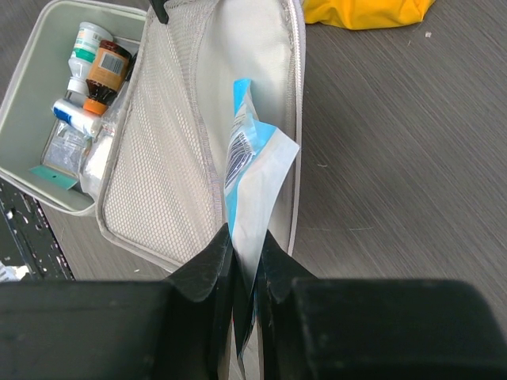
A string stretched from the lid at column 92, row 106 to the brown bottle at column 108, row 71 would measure 2 inches.
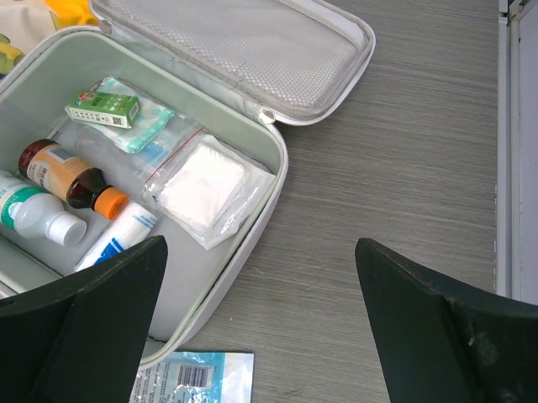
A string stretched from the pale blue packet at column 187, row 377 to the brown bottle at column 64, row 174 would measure 9 inches.
